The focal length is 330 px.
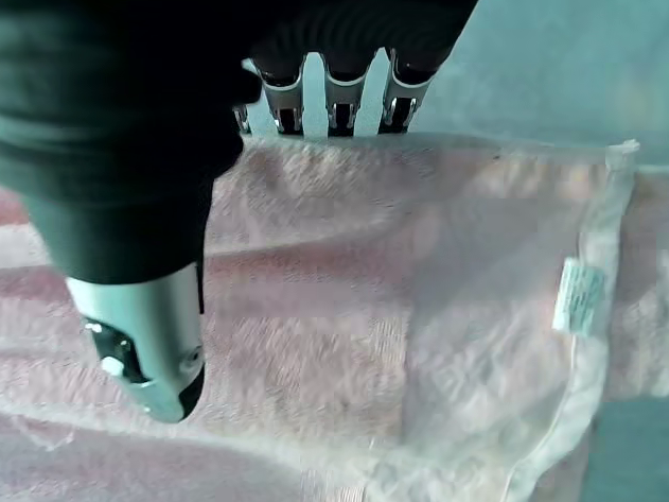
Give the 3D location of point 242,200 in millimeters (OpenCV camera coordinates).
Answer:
(-34, -19, 123)

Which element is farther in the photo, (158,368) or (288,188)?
(288,188)

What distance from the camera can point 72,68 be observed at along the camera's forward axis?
0.04 m

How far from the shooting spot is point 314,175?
0.407 ft

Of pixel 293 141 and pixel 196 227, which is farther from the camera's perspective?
pixel 293 141

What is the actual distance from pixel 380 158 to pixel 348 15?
0.07 metres

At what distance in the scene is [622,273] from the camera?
13.9 cm

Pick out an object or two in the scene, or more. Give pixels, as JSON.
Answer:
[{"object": "small white label", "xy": [577, 296]}]

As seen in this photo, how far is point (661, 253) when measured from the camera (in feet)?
0.44

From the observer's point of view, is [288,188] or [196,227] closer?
[196,227]

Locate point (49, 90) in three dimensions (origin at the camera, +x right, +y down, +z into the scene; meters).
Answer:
(-0.033, -0.019, 0.038)

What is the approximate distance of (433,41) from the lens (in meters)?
0.07

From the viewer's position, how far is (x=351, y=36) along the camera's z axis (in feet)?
0.22

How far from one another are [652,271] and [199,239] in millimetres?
166

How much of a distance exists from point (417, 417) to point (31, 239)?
6.58 inches

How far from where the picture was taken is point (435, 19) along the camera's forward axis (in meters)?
0.07

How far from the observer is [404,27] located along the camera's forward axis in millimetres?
66
